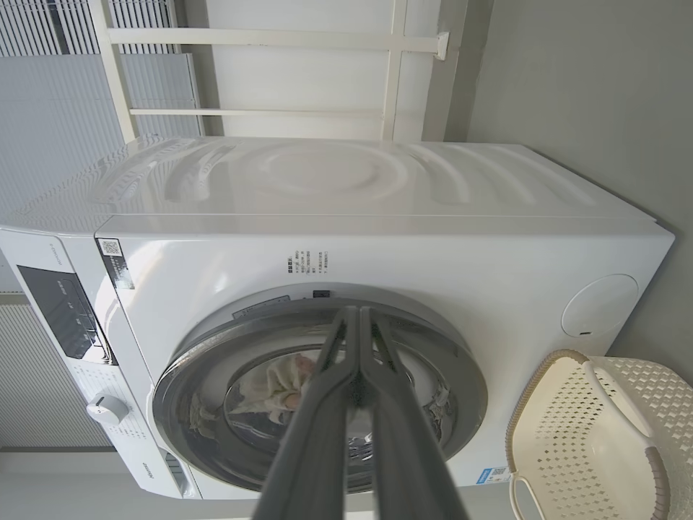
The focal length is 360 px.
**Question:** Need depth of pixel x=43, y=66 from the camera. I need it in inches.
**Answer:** 36.8 inches.

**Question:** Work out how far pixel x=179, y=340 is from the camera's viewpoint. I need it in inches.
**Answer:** 17.3 inches.

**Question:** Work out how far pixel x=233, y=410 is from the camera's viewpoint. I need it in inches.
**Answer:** 20.1 inches.

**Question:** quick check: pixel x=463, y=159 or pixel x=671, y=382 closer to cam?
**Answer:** Pixel x=671, y=382.

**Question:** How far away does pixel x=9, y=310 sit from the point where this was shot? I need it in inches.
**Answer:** 50.8 inches.

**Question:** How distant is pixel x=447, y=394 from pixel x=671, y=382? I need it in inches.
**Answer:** 10.1 inches.

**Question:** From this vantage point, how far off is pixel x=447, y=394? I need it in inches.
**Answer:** 18.6 inches.

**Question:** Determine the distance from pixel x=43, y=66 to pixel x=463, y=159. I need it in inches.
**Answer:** 45.2 inches.

